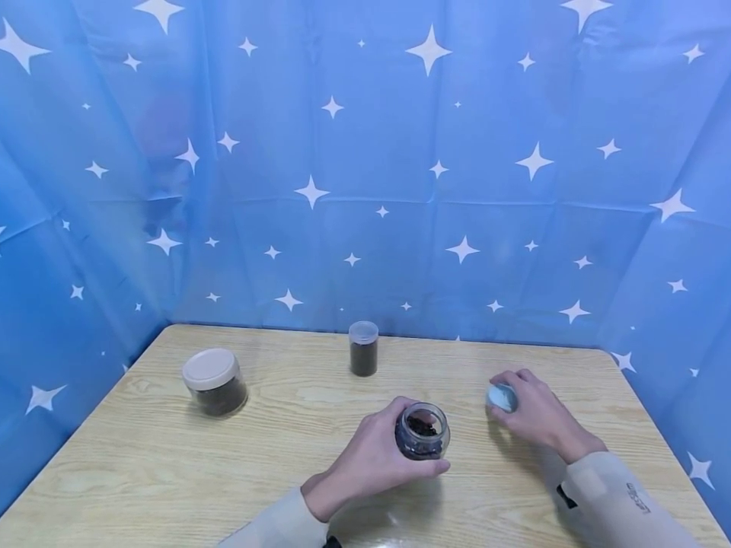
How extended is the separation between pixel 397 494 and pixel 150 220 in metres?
0.68

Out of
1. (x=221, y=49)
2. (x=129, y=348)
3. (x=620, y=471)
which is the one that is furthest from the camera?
(x=129, y=348)

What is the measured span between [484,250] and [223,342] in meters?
0.58

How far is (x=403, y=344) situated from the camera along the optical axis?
793 millimetres

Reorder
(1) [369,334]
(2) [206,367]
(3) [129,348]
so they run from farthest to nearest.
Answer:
(3) [129,348]
(1) [369,334]
(2) [206,367]

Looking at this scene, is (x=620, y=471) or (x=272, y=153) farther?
(x=272, y=153)

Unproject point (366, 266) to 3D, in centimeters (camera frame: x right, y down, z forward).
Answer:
(0.4, -1.7, 71.7)

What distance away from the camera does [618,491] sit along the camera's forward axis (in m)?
0.40

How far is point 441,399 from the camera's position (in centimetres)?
65.3

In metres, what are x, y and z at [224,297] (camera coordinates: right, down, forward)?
(-0.300, 0.056, 0.791)

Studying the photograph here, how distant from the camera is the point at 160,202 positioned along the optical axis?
0.69m

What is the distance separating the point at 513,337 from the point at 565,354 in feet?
0.39

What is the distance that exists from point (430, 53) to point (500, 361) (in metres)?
0.63

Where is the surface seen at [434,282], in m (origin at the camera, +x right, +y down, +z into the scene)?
(0.140, 0.019, 0.725)

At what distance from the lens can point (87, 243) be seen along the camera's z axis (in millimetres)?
651

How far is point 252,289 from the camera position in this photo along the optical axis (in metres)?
0.77

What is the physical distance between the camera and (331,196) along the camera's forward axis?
2.069 feet

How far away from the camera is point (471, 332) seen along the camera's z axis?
77.6 cm

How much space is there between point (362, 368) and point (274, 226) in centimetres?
34.5

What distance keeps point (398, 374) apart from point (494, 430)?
0.678 ft

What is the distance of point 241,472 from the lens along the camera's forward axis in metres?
0.56

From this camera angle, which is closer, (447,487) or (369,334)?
(447,487)

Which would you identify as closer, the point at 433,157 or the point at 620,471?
the point at 620,471
